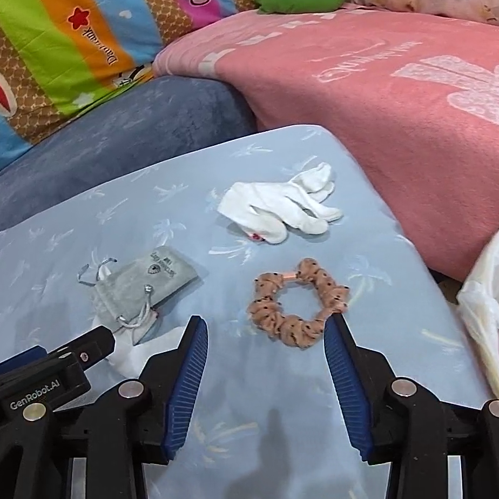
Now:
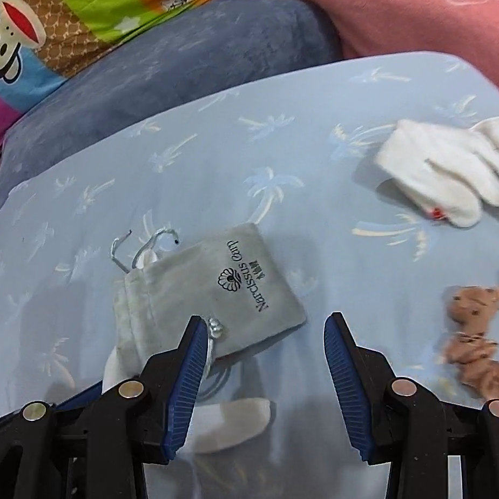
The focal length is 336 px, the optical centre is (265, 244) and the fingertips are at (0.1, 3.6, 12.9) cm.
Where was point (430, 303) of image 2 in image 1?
[246, 286]
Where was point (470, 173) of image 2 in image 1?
[279, 210]
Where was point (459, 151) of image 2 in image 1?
[275, 197]
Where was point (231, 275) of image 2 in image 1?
[155, 268]
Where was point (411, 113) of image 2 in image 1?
[264, 175]
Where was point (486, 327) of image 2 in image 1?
[273, 294]
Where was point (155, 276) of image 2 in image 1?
[112, 280]
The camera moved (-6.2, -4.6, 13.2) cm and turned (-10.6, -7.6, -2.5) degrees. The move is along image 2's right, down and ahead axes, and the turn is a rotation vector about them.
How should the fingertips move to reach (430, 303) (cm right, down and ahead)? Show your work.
Match in image 1: (246, 286)
Lens distortion: too large to triangulate
Estimated depth: about 15.3 cm
Right of the camera: about 8.3 cm
Down from the camera: about 2.9 cm
Offset = (right, down, depth) - fingertips = (8.3, 2.9, 15.3) - (0.1, 3.6, 12.9) = (8.2, -0.7, 2.4) cm
Would closing now pinch that exact spot? no
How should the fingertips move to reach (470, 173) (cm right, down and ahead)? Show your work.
Match in image 1: (279, 210)
Lens distortion: too large to triangulate
Estimated depth: about 16.6 cm
Right of the camera: about 11.9 cm
Down from the camera: about -4.2 cm
Offset = (right, down, depth) - fingertips = (11.9, -4.2, 16.6) - (0.1, 3.6, 12.9) = (11.8, -7.8, 3.7) cm
Would closing now pinch that exact spot? no
